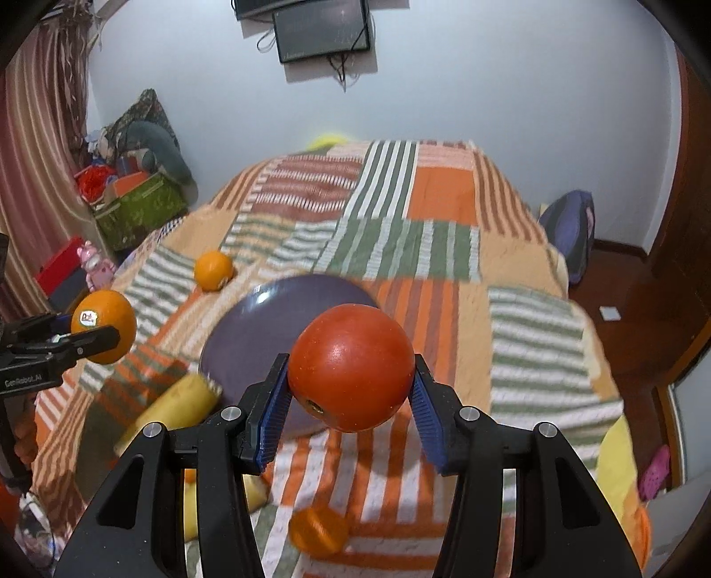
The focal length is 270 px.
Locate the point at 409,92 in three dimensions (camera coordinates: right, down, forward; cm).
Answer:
(26.8, -87.8, 93.2)

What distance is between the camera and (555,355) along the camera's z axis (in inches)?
8.51

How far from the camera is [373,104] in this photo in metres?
1.00

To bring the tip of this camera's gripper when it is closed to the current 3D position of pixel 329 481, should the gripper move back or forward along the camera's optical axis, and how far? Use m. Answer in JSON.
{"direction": "forward", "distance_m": 0.036}

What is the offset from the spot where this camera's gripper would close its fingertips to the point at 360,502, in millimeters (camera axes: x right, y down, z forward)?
(8, 108, 22)

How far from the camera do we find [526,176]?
3.473 ft

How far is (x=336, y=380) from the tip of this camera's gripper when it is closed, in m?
0.04

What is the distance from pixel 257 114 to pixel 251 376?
1331 mm

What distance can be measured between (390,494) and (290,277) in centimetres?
25.7

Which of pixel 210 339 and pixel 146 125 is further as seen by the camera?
pixel 146 125

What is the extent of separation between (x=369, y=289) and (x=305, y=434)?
0.603 ft

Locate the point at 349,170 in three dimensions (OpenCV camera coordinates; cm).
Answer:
(0.6, -24.7, 50.8)

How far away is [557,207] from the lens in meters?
0.99

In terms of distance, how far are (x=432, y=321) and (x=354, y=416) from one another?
0.652 feet

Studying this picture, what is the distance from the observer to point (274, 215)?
453mm

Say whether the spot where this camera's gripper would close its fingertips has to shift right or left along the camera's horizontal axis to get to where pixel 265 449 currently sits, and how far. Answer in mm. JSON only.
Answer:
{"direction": "left", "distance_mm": 24}

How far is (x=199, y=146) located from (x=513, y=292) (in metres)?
1.64

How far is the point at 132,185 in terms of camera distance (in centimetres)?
105.3

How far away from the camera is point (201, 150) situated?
124.5 centimetres

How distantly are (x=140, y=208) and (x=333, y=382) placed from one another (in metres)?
1.60

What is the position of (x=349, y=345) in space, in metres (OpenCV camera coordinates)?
(0.001, 0.016, 0.088)

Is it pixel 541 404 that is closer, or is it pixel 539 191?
pixel 541 404

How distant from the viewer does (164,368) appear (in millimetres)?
268

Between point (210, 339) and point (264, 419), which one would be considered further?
point (210, 339)

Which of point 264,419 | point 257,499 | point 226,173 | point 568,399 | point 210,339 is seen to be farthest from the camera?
point 226,173

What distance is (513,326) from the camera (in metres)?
0.24

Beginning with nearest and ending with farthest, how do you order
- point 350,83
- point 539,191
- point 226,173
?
point 350,83 → point 539,191 → point 226,173
